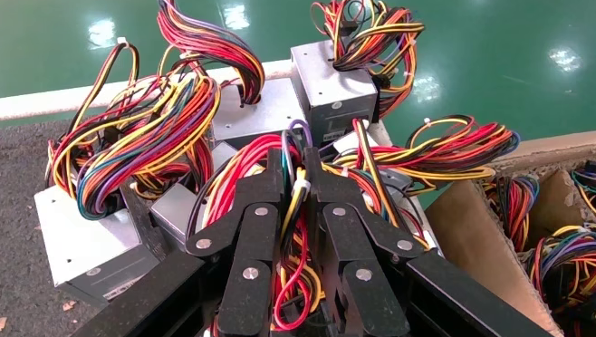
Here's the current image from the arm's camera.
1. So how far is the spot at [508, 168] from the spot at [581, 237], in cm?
Looks like 8.9cm.
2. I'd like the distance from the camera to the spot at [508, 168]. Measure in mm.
I'd estimate 406mm.
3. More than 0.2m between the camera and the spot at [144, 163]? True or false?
true
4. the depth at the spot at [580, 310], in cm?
Roughly 37.5cm from the viewpoint.
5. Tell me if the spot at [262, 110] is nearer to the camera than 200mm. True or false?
false
